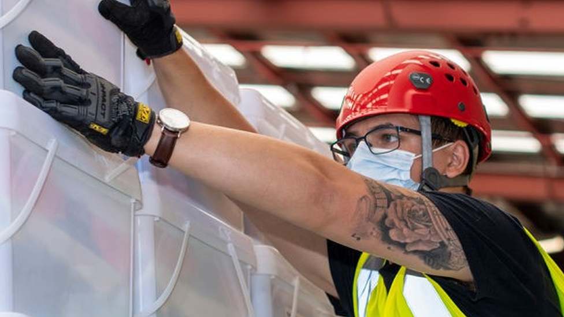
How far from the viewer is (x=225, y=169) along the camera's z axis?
2.43m

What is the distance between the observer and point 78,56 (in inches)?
98.9

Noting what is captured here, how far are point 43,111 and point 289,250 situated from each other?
4.47 ft

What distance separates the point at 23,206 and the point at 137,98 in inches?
30.1

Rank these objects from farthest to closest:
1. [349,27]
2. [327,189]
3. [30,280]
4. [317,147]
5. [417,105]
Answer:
[349,27]
[317,147]
[417,105]
[327,189]
[30,280]

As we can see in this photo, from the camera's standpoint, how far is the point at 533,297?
2891 mm

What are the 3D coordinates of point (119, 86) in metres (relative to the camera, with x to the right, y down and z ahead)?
(-0.40, -0.18, 2.73)

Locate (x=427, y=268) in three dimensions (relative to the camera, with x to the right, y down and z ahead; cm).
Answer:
(36, 27, 275)

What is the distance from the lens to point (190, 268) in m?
2.86

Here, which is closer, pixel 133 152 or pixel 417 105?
pixel 133 152

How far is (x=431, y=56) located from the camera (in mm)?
3537

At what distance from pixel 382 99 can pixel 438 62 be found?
30 centimetres

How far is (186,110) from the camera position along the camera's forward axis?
3.24 metres

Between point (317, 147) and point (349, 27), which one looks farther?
point (349, 27)

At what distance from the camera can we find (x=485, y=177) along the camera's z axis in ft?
45.8

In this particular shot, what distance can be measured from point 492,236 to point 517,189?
37.0ft

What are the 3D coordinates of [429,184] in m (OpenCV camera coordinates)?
(0.42, 0.07, 3.15)

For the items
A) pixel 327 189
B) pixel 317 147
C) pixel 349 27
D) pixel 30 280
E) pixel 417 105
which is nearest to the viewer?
pixel 30 280

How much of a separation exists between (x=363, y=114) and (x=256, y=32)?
741 centimetres

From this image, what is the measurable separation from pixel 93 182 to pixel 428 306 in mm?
1013

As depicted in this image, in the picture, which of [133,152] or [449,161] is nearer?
[133,152]

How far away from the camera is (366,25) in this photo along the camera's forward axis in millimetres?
9438

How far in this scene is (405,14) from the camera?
9383 mm
